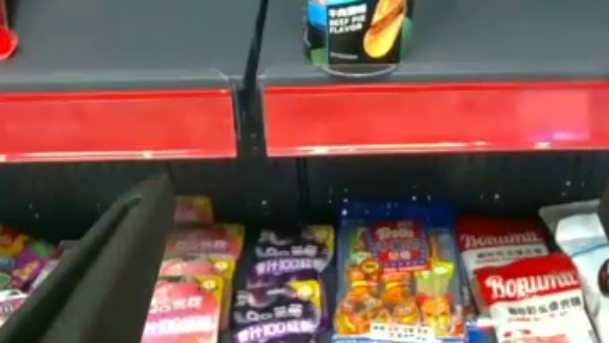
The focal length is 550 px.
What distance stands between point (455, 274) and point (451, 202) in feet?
0.46

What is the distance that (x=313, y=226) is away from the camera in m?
0.76

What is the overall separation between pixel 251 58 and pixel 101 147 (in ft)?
0.35

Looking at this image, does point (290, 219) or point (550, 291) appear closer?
point (550, 291)

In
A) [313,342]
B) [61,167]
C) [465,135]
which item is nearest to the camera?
[465,135]

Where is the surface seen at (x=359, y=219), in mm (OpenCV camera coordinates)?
(76, 67, 742)

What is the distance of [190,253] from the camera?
2.432ft

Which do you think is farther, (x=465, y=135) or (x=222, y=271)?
(x=222, y=271)

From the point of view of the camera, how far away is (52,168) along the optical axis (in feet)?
2.58

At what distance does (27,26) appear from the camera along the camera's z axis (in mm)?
410

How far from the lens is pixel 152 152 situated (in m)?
0.34

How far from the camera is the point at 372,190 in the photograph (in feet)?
2.54

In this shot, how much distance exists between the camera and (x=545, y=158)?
2.380 ft

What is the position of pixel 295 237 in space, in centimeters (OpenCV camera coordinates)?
(-1.0, 9.3, 75.4)

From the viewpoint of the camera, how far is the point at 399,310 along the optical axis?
63.6cm

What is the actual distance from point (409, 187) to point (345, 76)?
18.39 inches

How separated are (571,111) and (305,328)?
0.42 m

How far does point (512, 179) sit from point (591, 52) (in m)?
0.45

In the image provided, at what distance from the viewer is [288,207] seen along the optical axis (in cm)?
79.1

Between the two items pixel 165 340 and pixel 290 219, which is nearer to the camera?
pixel 165 340

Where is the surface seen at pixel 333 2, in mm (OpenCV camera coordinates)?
(17, -89, 305)

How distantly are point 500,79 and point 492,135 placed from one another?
0.105 feet

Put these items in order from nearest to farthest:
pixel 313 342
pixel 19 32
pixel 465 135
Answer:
pixel 465 135
pixel 19 32
pixel 313 342
